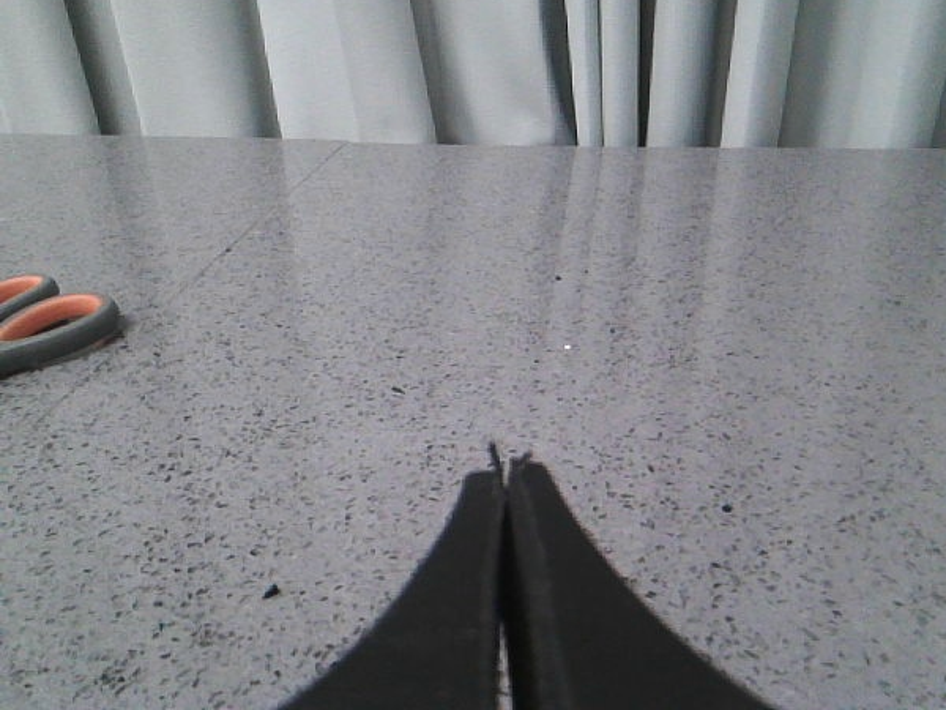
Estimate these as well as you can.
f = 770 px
The forward offset of the scissors at column 48, row 324 from the gripper's fingertips along the approach axis is 22 centimeters.
With respect to the gripper tips, the lateral displacement of the scissors at column 48, row 324 is 20 centimeters left.
